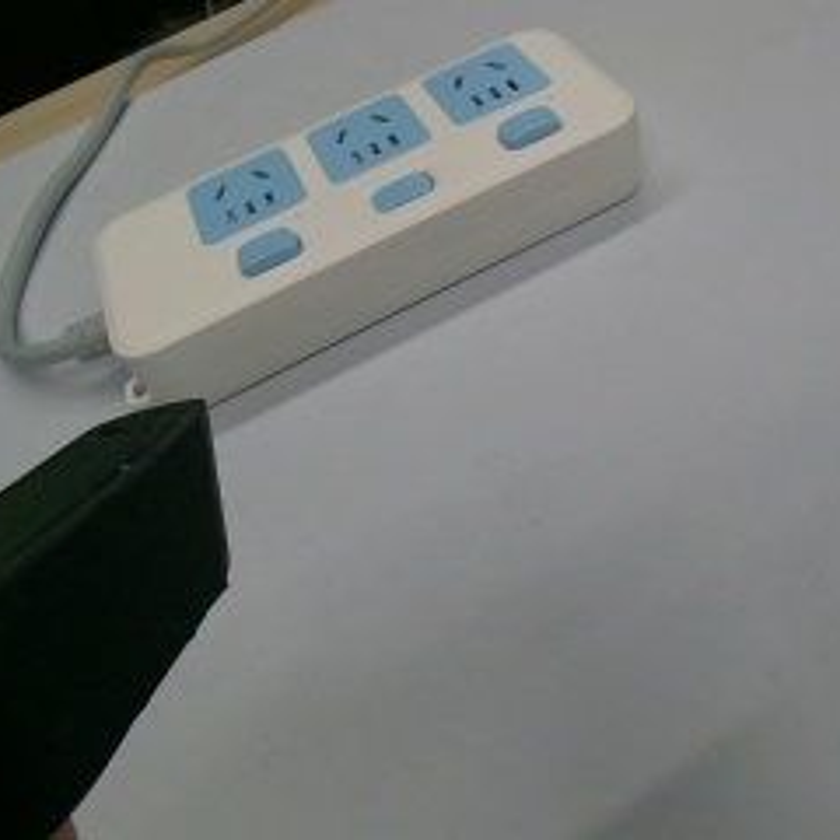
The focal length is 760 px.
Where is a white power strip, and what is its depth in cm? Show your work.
Location: (260, 264)
Edges: (108, 339), (619, 84)
Apparent size = sqrt((619 - 108)^2 + (339 - 84)^2) = 571 px
Physical size: about 16.5 cm
Depth = focal length * physical size / apparent size = 760 * 16.5 / 571 = 22.0 cm
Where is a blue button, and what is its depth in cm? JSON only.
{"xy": [526, 127], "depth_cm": 22.0}
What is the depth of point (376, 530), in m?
0.189
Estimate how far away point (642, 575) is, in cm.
16.9
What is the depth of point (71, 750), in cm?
6.6
